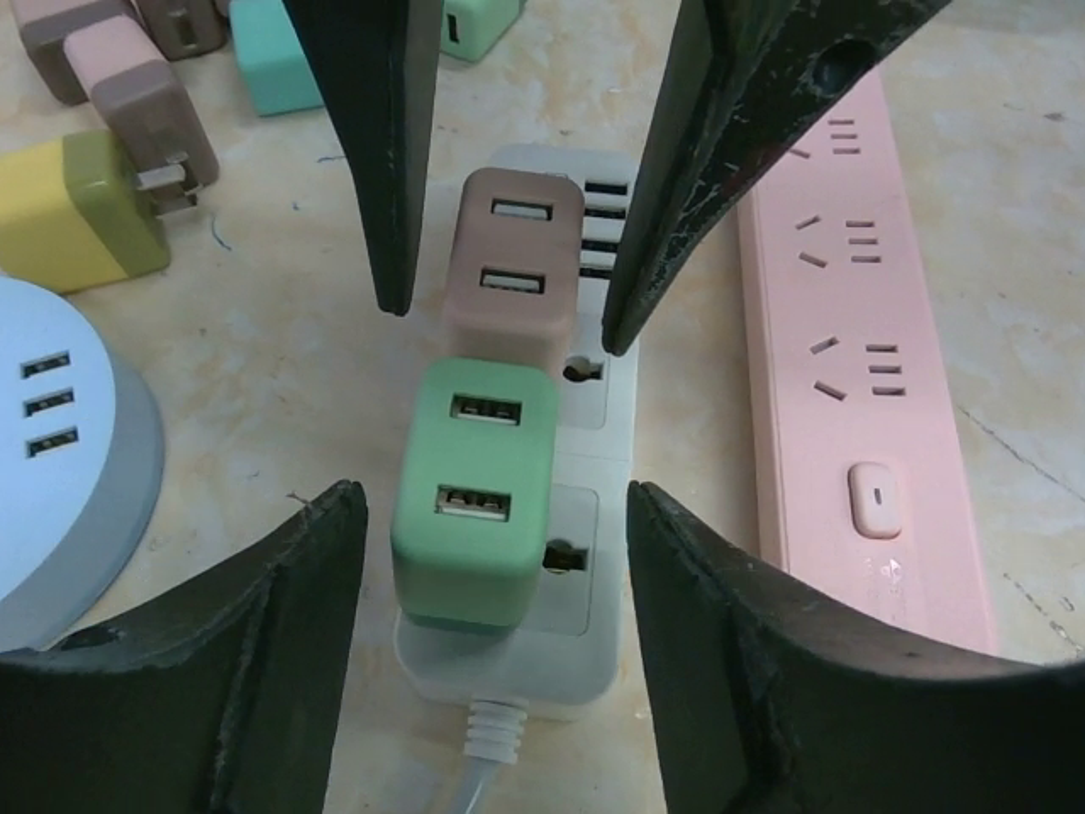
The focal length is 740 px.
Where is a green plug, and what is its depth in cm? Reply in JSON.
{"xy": [472, 492], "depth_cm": 12.2}
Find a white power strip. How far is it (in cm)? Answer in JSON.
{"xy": [511, 667], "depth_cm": 15.3}
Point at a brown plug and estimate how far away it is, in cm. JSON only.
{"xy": [514, 273], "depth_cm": 14.2}
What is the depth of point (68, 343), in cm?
19.4
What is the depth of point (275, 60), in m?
0.253
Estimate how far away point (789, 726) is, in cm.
6.8
